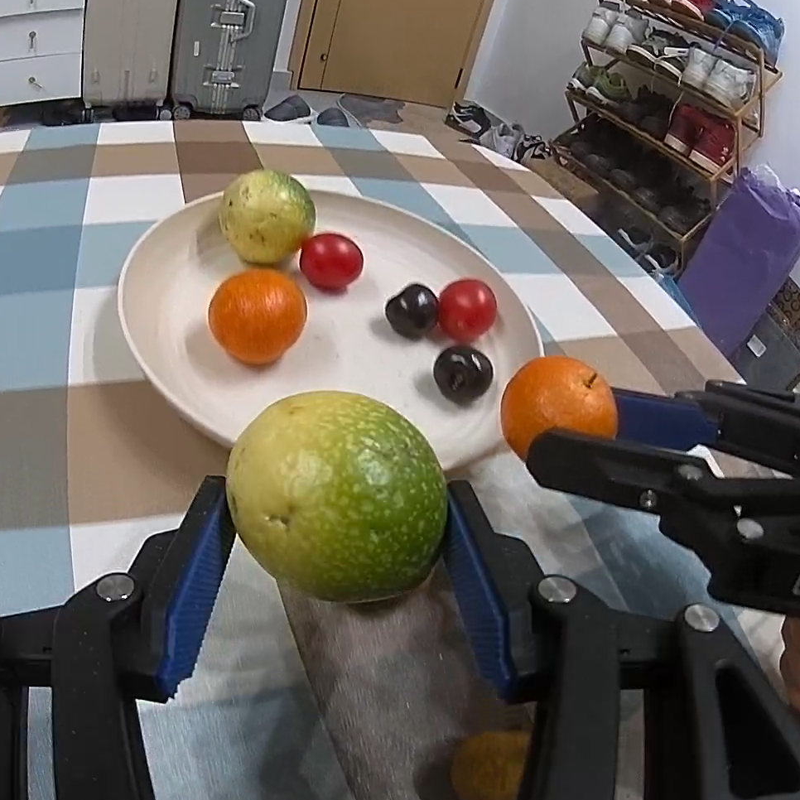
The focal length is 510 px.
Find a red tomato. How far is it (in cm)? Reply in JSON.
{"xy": [330, 258], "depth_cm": 24.8}
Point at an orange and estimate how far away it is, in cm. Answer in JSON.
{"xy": [256, 311], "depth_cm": 19.4}
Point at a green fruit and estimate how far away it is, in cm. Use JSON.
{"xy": [334, 487], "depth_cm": 9.4}
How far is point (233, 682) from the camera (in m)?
0.126
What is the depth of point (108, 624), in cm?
6.6
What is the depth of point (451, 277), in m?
0.288
